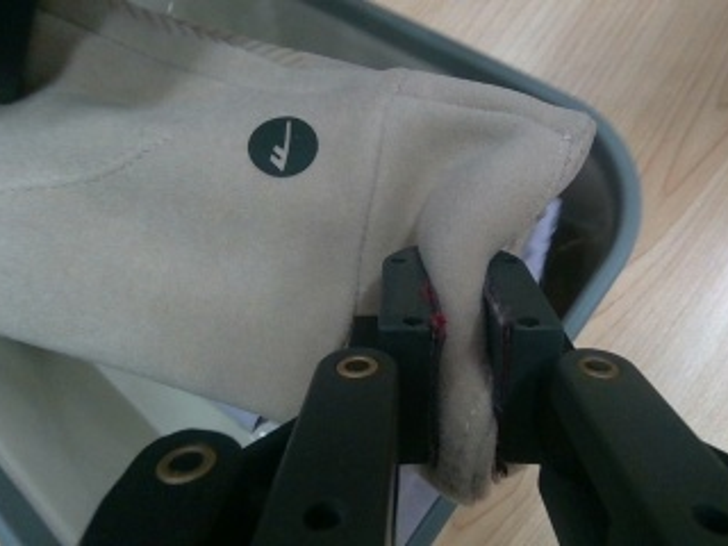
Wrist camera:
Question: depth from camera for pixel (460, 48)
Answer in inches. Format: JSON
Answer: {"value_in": 5.9}

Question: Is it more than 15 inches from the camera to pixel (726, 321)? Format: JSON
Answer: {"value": false}

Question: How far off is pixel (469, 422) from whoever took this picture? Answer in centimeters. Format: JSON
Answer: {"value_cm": 8.1}

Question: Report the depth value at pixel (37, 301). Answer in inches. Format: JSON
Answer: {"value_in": 4.4}

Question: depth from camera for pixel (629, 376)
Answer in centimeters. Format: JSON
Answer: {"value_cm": 6.7}

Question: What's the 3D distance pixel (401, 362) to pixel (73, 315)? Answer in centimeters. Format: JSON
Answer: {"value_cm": 7.7}

